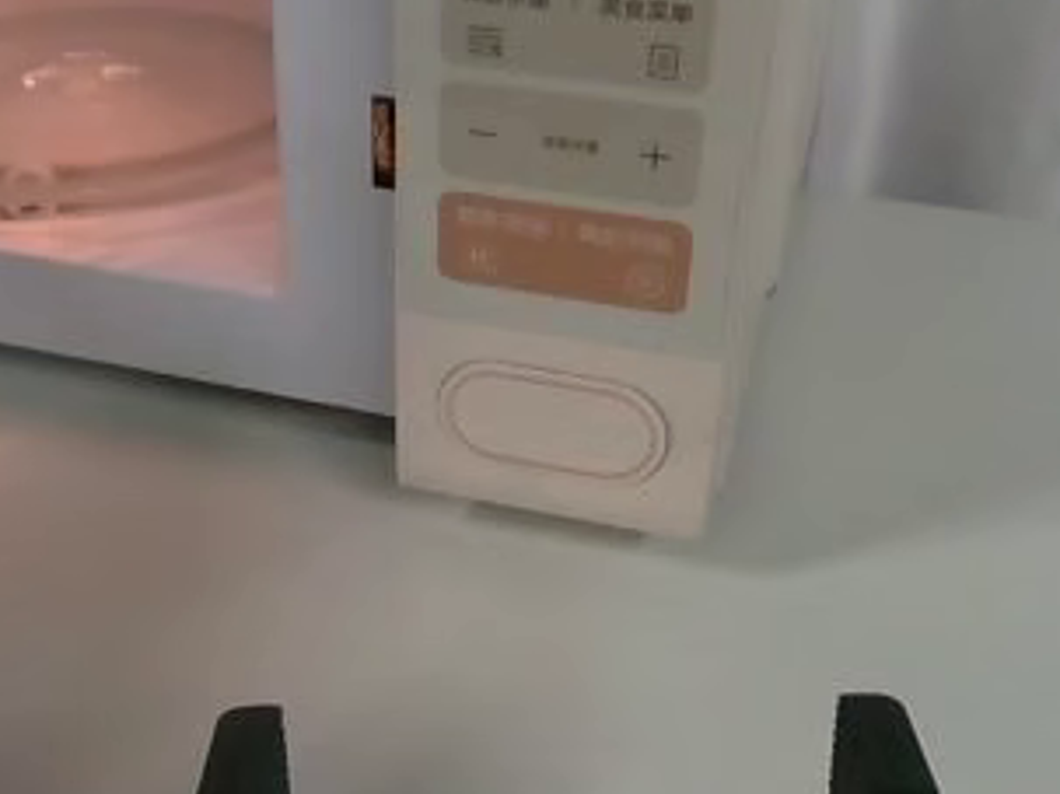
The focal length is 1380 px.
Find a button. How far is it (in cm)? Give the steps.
Pixel: (557, 428)
Edges: (438, 400), (665, 440)
Size in pixels = sqrt((665 - 438)**2 + (440 - 400)**2) = 230 px
True size ~ 5.7 cm
Distance = focal length * true size / size in pixels = 1380 * 5.7 / 230 = 34.2 cm
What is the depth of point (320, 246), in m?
0.353
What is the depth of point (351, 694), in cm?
31.4
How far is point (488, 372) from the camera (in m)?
0.338
